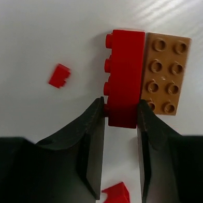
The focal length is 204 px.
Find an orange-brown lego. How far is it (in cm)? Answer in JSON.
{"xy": [166, 72], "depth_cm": 15.6}
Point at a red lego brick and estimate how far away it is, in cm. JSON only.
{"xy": [125, 76], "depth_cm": 12.9}
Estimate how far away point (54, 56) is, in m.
0.152
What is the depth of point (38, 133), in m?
0.167
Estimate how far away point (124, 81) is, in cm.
13.0
